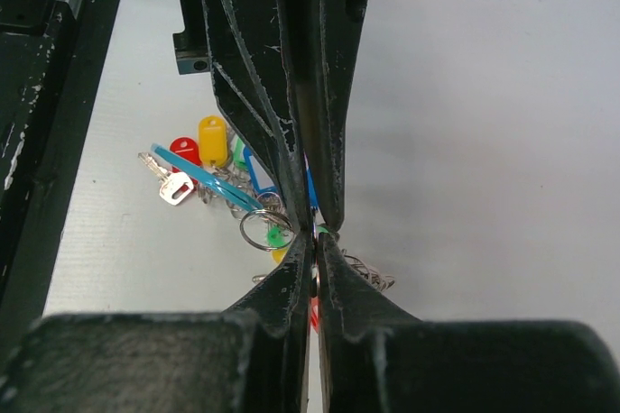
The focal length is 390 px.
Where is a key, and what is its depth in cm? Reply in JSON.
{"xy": [173, 180], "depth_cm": 30.1}
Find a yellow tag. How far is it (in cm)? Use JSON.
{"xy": [213, 138], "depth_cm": 31.8}
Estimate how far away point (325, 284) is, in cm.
9.5
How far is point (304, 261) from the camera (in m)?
0.112
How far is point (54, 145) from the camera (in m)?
0.305
